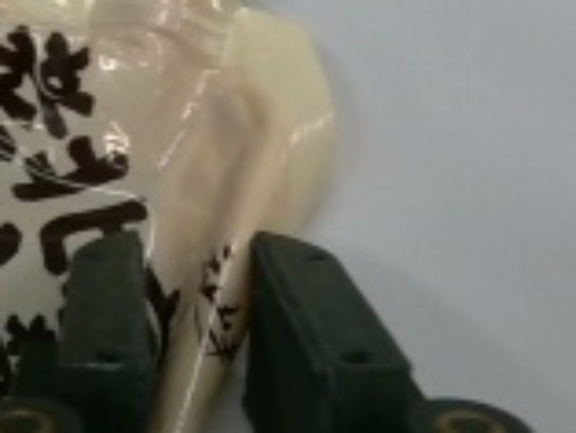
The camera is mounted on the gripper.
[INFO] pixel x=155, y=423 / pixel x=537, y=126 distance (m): 0.076
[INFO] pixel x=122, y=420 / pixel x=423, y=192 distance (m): 0.069
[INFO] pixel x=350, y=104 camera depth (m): 0.132
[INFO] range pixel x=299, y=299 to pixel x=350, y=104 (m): 0.058
